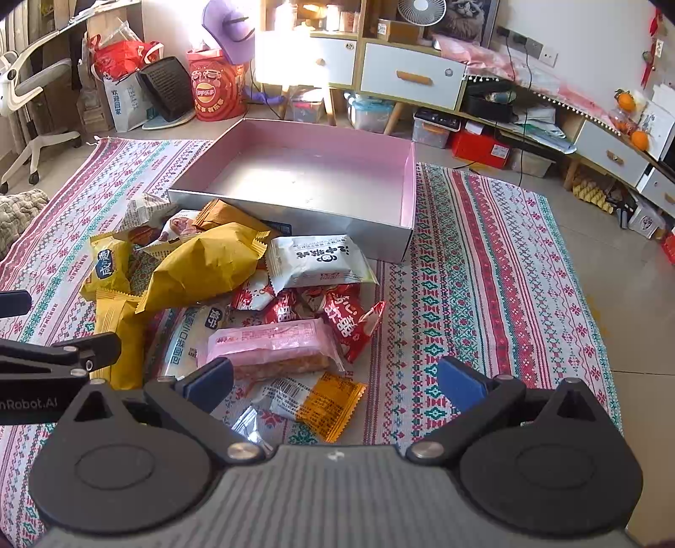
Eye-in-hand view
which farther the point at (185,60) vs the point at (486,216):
The point at (185,60).
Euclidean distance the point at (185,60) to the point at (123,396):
171.1 cm.
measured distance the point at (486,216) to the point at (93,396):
42.6 cm.
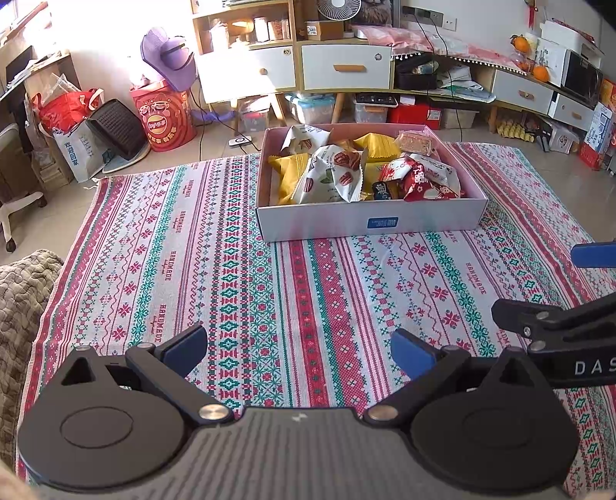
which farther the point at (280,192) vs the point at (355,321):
The point at (280,192).
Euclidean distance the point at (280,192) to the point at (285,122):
100.8 cm.
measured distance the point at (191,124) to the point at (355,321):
130.3 cm.
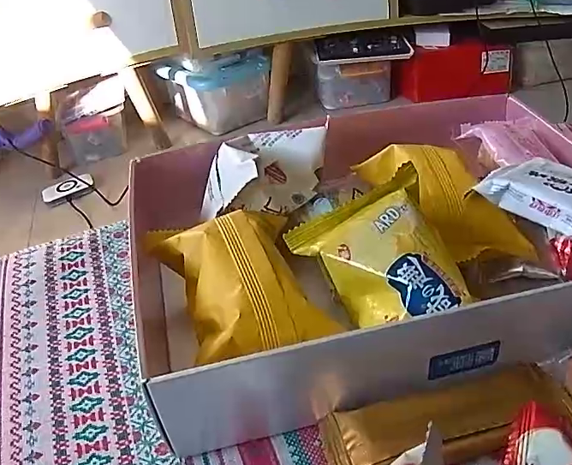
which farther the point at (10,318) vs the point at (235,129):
The point at (235,129).
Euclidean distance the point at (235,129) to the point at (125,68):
26.7 cm.
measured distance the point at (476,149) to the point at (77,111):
96.4 cm.
